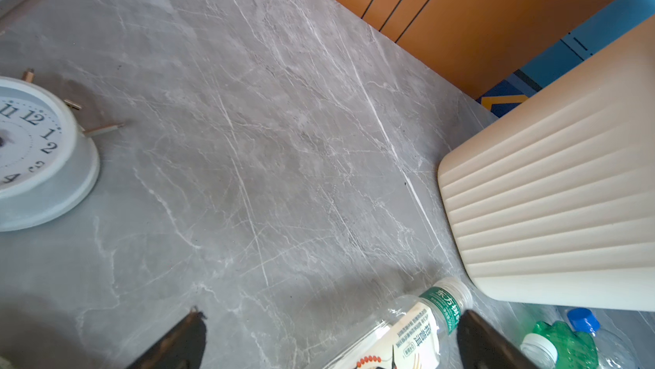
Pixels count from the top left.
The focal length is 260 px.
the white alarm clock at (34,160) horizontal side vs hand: left
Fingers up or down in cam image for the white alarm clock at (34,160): up
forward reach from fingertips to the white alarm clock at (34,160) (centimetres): 9.5
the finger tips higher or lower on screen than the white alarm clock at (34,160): lower
